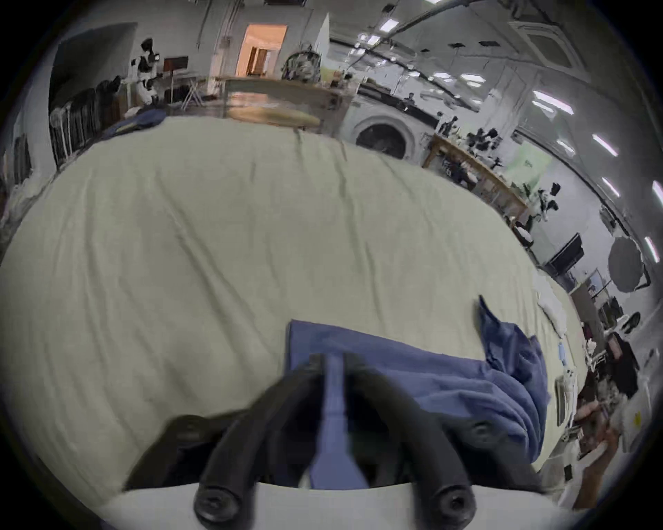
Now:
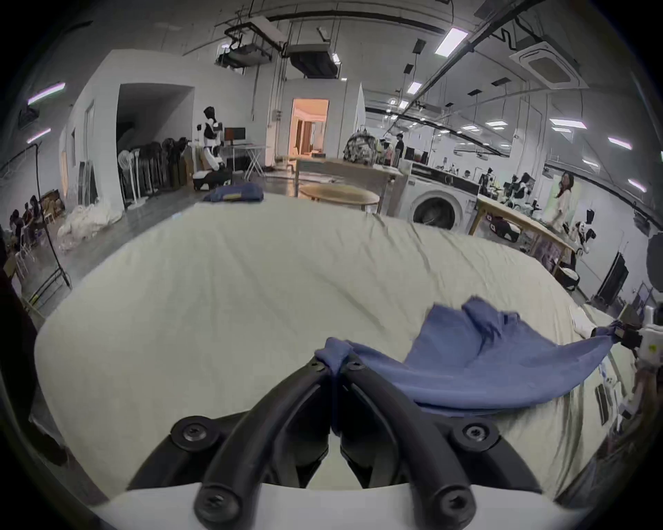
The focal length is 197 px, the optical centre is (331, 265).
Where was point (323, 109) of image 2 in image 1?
[280, 35]
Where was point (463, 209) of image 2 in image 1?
[416, 142]
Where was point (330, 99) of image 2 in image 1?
[289, 25]
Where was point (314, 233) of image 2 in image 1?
[191, 152]
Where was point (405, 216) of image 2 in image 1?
[343, 138]
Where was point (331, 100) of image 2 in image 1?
[290, 26]
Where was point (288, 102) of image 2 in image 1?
[241, 28]
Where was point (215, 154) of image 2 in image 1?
[149, 87]
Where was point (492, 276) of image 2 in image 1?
[443, 218]
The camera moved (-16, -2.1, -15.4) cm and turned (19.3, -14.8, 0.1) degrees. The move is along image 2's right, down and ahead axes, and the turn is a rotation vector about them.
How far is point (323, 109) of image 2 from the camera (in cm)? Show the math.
Same point in image 1: (280, 35)
Lens distortion: too large to triangulate
Depth by eye: about 498.9 cm
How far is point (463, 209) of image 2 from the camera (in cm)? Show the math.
Same point in image 1: (416, 142)
Lens distortion: too large to triangulate
Depth by eye: about 126.5 cm
